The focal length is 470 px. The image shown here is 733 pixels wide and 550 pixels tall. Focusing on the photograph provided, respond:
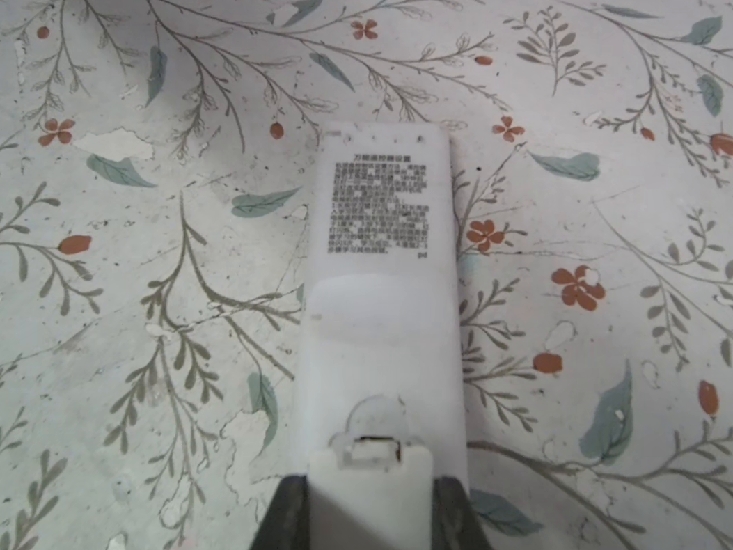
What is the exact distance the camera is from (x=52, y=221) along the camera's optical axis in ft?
0.571

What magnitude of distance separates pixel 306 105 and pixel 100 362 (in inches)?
4.70

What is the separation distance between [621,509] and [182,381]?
13.4cm

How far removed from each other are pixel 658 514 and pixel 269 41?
222mm

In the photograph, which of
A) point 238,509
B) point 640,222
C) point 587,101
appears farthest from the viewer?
point 587,101

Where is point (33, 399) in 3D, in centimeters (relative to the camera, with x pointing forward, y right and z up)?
(14.9, -10.3, -3.5)

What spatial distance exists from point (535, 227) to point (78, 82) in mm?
202

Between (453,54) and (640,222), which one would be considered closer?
(640,222)

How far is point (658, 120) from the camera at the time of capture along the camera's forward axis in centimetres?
19.2

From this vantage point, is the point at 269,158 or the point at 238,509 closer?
the point at 238,509

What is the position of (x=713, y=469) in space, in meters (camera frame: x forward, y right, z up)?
(0.140, 0.101, -0.053)

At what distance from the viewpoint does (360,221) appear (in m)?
0.152

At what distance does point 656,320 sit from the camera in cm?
15.8

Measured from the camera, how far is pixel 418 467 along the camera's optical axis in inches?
3.83

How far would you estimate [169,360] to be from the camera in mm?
154

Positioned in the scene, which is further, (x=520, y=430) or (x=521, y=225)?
(x=521, y=225)

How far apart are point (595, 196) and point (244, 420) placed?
0.480 feet

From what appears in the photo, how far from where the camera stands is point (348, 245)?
14.8 cm

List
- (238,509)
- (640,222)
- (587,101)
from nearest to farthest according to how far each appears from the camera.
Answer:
(238,509) → (640,222) → (587,101)

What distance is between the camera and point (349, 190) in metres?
0.158

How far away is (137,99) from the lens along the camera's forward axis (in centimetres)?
19.8

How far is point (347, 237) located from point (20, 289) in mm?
115

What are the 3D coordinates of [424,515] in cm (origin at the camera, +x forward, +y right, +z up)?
(9.7, 1.2, -4.4)
